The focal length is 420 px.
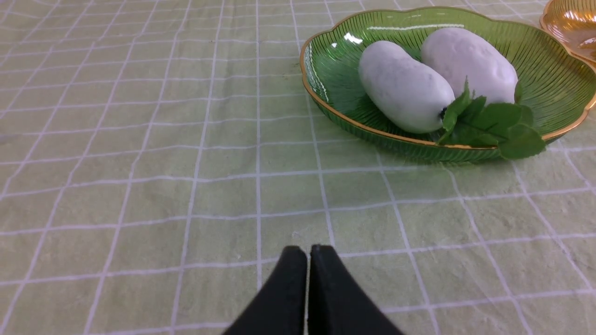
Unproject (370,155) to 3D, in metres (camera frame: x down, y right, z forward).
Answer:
(-0.014, 0.057, 0.338)

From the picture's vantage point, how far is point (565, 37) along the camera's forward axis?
0.447 metres

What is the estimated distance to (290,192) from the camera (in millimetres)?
309

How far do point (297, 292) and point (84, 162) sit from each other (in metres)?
0.307

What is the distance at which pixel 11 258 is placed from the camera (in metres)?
0.271

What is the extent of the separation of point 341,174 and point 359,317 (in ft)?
0.803

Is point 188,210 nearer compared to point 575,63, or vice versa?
point 188,210

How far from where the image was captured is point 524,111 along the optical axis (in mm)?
295

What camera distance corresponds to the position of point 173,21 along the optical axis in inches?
21.49

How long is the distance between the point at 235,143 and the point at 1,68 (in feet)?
1.023

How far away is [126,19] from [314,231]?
0.433 meters

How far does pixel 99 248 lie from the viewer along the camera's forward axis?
275 millimetres

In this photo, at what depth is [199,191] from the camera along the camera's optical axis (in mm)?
312

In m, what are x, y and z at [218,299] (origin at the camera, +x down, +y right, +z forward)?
(0.074, -0.047, 0.245)

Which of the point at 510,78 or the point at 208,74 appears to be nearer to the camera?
the point at 510,78

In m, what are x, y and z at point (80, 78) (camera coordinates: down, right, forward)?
(-0.098, -0.229, 0.441)

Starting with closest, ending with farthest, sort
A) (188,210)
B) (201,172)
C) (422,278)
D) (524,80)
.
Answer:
(422,278) < (188,210) < (201,172) < (524,80)

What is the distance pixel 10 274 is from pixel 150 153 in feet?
0.425

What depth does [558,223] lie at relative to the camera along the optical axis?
0.280m

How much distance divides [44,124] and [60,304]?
0.204 m

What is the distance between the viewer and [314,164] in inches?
13.07

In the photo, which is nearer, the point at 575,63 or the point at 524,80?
the point at 575,63

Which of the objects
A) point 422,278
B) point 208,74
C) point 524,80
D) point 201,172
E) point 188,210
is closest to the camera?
point 422,278
